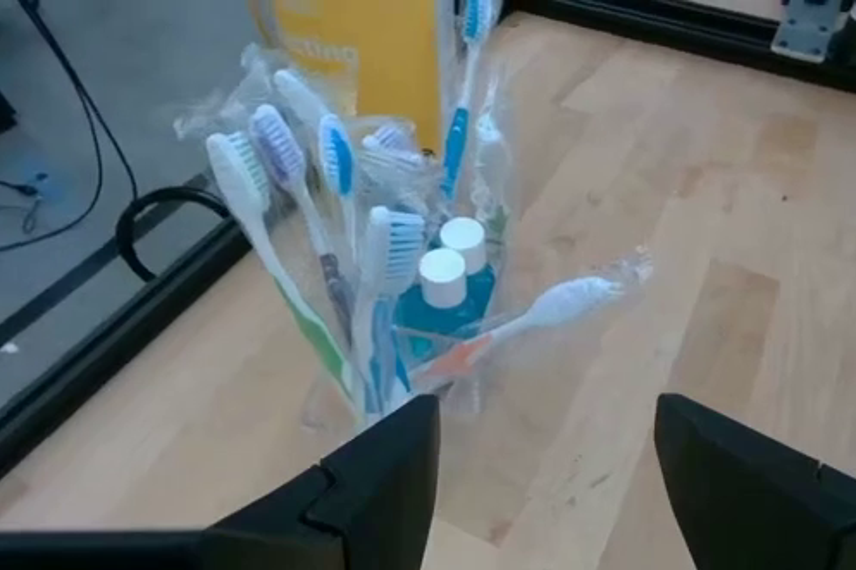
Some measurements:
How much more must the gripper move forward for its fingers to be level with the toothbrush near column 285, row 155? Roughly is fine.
0.12 m
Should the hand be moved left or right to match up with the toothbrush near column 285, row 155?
left
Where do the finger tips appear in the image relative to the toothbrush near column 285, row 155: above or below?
below
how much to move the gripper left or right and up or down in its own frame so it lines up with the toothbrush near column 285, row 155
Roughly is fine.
0.09 m left / 0.04 m up
